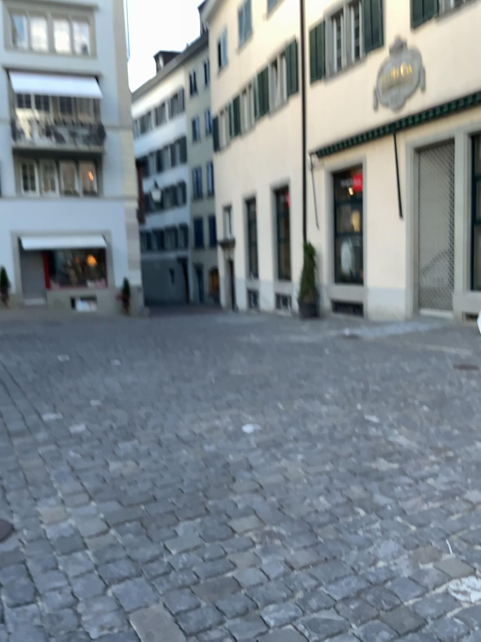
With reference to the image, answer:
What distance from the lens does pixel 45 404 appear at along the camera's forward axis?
15.5 feet

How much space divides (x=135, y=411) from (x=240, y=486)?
5.57ft

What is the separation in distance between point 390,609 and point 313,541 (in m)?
0.52

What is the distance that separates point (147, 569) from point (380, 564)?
3.17 feet

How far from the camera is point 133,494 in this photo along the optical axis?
294 centimetres

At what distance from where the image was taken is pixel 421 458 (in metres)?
3.39

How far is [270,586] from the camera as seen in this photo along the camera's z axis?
2.10 meters

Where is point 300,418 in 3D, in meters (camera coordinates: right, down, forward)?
(0.48, 0.83, 4.27)

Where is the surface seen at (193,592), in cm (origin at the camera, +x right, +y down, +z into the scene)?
(-18, 106, 207)

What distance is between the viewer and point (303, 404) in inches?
183

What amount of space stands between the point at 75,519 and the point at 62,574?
0.47 m

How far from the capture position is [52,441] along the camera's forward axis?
380cm

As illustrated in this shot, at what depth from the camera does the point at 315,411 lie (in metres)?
4.45

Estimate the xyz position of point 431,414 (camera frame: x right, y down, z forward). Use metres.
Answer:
(1.53, 0.80, 4.31)

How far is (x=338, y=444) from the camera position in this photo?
3.70 m

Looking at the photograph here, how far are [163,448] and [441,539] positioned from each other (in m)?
1.86

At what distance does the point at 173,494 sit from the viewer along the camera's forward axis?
293 centimetres
